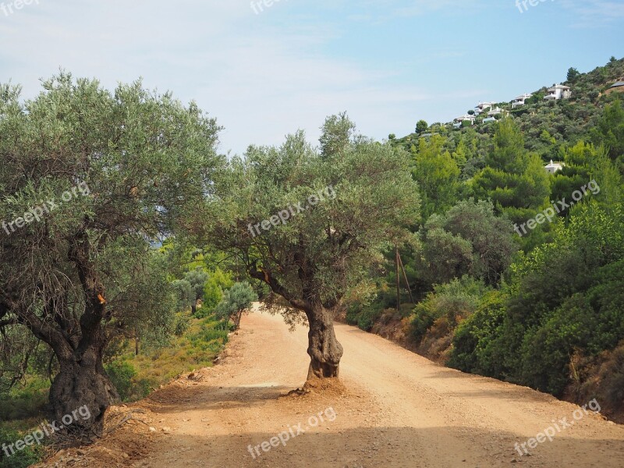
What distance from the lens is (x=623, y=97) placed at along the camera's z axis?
68500 millimetres

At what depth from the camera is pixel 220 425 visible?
14.4m

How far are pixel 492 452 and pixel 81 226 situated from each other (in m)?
8.55

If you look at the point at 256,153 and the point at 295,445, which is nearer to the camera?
the point at 295,445

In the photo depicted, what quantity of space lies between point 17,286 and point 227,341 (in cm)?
2748

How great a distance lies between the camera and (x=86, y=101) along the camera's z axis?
11.7m

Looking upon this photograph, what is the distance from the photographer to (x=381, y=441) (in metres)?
12.0

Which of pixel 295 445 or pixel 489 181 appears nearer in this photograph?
pixel 295 445

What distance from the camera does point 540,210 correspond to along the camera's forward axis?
3628cm

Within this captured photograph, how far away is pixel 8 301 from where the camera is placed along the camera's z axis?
11.6 meters

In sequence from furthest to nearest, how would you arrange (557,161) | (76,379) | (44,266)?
(557,161)
(76,379)
(44,266)

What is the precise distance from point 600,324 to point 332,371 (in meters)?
7.70

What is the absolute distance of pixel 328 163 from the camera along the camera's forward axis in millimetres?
16688

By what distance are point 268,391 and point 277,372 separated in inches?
203

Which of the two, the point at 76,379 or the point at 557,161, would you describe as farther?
the point at 557,161

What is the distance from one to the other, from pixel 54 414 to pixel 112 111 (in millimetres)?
6586

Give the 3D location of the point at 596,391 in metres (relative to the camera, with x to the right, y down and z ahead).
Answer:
(7.20, 4.00, 14.87)

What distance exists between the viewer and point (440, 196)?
42.0 m

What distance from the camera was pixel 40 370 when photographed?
22.1m

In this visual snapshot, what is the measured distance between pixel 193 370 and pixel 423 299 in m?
16.8

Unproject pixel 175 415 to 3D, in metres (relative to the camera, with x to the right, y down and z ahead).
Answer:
(-3.71, 4.94, 16.00)

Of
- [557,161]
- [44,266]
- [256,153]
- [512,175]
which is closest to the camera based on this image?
[44,266]

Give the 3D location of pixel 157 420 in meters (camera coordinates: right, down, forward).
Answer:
(-4.01, 4.84, 15.28)
